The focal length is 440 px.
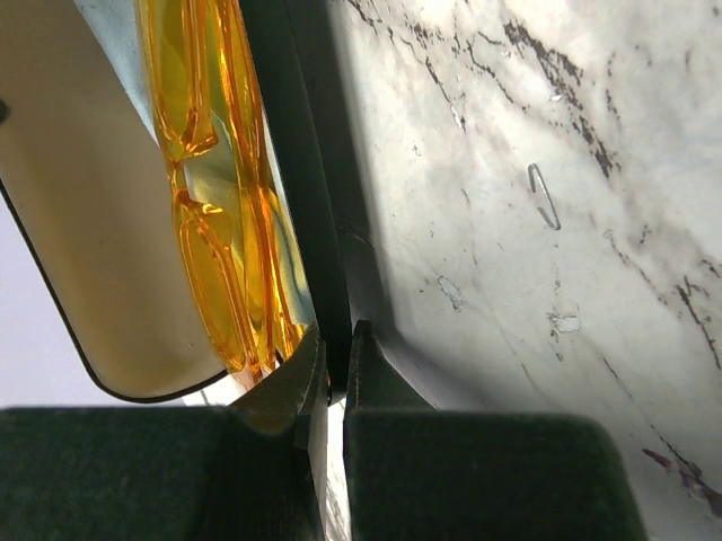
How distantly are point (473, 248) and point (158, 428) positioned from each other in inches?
3.08

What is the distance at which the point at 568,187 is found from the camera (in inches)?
2.95

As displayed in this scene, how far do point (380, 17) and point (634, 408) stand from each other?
3.71 inches

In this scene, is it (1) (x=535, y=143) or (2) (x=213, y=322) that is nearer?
(1) (x=535, y=143)

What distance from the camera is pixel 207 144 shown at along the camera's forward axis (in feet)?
0.447

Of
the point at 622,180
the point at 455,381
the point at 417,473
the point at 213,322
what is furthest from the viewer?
the point at 213,322

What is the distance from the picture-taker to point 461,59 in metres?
0.083

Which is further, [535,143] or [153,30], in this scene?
[153,30]

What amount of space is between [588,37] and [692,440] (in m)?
0.067

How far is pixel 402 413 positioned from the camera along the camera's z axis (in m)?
0.033

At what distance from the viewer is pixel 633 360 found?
0.076 meters

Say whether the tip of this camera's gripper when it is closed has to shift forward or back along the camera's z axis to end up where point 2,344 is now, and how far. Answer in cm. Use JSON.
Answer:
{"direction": "forward", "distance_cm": 40.9}

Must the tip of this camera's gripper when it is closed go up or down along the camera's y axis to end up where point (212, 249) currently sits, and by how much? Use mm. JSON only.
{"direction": "up", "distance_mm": 28}

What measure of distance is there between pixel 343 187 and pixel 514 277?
2.45 inches

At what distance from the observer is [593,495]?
0.029 m

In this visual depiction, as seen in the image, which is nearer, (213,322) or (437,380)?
(437,380)

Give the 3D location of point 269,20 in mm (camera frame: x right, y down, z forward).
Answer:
(-21, -56, 96)

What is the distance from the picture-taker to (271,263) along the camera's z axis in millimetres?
139

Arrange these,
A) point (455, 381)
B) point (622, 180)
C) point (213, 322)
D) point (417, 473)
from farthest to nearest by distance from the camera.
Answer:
point (213, 322), point (455, 381), point (622, 180), point (417, 473)

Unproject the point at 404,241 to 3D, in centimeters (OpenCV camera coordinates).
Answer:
(1.1, -0.9, 11.8)

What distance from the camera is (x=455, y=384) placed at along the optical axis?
12.2 centimetres

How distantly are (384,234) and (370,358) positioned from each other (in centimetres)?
3.6

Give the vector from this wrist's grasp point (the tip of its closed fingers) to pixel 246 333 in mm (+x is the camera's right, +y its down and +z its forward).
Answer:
(-34, 1, 2)

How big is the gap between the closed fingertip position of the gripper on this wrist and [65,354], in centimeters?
59.2

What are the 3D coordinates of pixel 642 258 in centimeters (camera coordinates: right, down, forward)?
(4.4, -0.3, 6.9)

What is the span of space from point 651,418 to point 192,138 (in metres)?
0.139

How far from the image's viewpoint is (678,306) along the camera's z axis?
67mm
